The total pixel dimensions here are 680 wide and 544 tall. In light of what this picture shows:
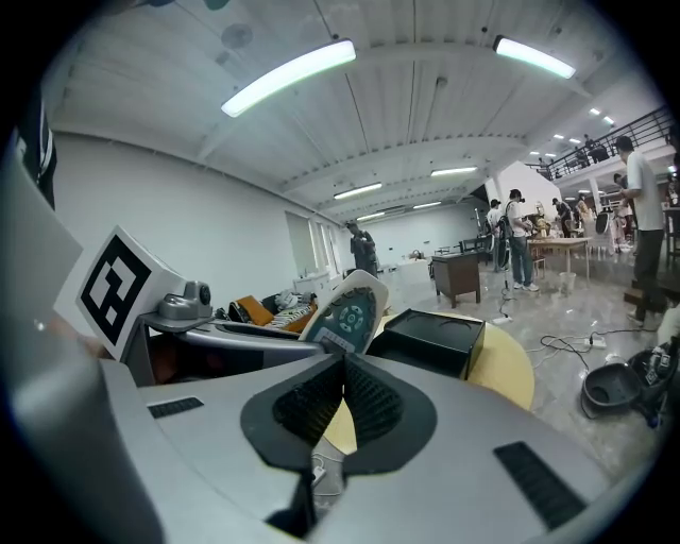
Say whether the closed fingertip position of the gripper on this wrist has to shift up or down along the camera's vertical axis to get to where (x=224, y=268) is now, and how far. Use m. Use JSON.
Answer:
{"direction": "up", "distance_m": 0.141}

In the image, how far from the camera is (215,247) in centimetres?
182.8

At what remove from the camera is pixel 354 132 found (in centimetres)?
202.9

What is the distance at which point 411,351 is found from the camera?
1.307ft

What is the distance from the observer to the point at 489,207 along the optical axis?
4.036 m

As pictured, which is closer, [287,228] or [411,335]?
[411,335]

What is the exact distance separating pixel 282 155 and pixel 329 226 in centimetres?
320.1

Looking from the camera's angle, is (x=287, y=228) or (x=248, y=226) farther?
(x=287, y=228)

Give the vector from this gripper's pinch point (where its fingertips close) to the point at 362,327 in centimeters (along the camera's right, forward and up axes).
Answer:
(2.3, 2.9, 0.7)

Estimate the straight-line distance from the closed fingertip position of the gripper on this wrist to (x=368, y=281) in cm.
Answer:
6.6

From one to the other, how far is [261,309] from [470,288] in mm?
3066

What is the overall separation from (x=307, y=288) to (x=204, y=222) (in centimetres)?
221.6

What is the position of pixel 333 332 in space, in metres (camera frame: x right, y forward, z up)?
(-0.009, 0.129, -0.048)

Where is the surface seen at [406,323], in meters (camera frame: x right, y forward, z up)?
(0.193, 0.471, -0.153)

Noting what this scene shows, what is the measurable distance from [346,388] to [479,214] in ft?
20.923

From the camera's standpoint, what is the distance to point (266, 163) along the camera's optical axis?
7.604ft

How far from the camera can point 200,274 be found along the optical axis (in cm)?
158.6

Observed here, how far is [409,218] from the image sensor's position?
4.731 m

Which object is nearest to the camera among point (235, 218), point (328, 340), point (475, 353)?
point (328, 340)

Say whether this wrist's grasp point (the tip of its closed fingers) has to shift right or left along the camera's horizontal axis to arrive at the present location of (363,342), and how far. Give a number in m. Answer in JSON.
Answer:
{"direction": "right", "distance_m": 0.024}

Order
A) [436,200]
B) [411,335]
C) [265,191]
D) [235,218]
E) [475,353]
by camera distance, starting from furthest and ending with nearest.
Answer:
[436,200] → [265,191] → [235,218] → [411,335] → [475,353]

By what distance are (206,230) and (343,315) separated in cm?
249.6

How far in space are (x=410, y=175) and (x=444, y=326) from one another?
457.8 centimetres

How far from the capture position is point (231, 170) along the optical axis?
196.8 cm

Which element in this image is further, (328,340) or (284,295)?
(284,295)

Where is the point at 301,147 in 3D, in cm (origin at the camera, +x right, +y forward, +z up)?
(-69.7, 216.2, 206.6)

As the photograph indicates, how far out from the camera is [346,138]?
2.158 metres
